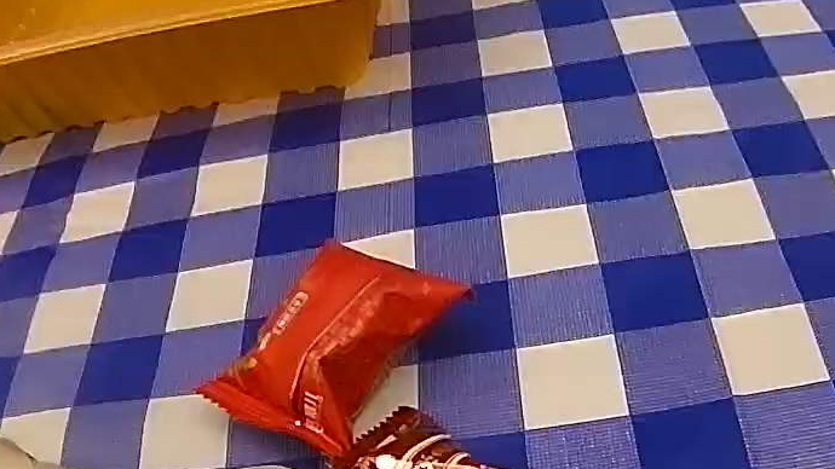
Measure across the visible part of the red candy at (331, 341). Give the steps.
Actual size ≈ 5.5 cm
Edge pixels: (268, 428), (390, 263)
Size in the image = sqrt((390 - 268)^2 + (428 - 263)^2) = 205 px
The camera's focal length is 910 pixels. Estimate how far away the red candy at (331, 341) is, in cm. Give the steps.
Depth = focal length * actual size / size in the image = 910 * 5.5 / 205 = 24.4 cm
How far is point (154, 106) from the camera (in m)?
0.36
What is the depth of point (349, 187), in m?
0.31
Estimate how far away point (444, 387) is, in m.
0.25
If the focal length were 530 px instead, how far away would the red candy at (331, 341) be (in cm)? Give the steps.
Depth = focal length * actual size / size in the image = 530 * 5.5 / 205 = 14.2 cm
